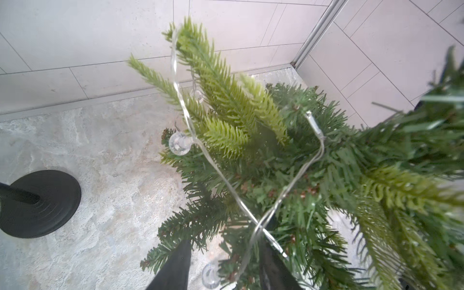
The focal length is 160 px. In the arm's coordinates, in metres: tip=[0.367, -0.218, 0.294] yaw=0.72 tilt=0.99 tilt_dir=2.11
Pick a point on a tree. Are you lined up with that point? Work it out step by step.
Tree: at (379, 172)
Spot straight below the gripper: (189, 245)
Error right in the picture ≈ 0.081 m
Error up in the picture ≈ 0.034 m
Picture right, in the arm's axes = (cos(yaw), sin(yaw)) = (cos(0.72), sin(0.72)) = (0.752, 0.659)
Picture up, in the arm's axes = (-sin(yaw), cos(yaw)) = (-0.659, 0.752)
Move = error right × picture right + error up × picture up = 0.081 × (0.752, 0.659) + 0.034 × (-0.659, 0.752) = (0.039, 0.079) m
New position = tip + move = (0.367, -0.218) + (0.039, 0.079) = (0.406, -0.139) m
Length of the move = √(0.039² + 0.079²) = 0.088 m
Lined up (within 0.02 m)? 0.088 ≥ 0.02, so no
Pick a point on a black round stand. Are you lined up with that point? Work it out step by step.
Black round stand: at (39, 201)
Spot straight below the gripper: (189, 245)
Error right in the picture ≈ -0.267 m
Error up in the picture ≈ 0.064 m
Picture right, in the arm's axes = (cos(yaw), sin(yaw)) = (cos(0.72), sin(0.72)) = (0.752, 0.659)
Picture up, in the arm's axes = (-sin(yaw), cos(yaw)) = (-0.659, 0.752)
Move = error right × picture right + error up × picture up = -0.267 × (0.752, 0.659) + 0.064 × (-0.659, 0.752) = (-0.243, -0.128) m
New position = tip + move = (0.367, -0.218) + (-0.243, -0.128) = (0.124, -0.346) m
Length of the move = √((-0.243)² + (-0.128)²) = 0.275 m
Lined up (within 0.02 m)? 0.275 ≥ 0.02, so no
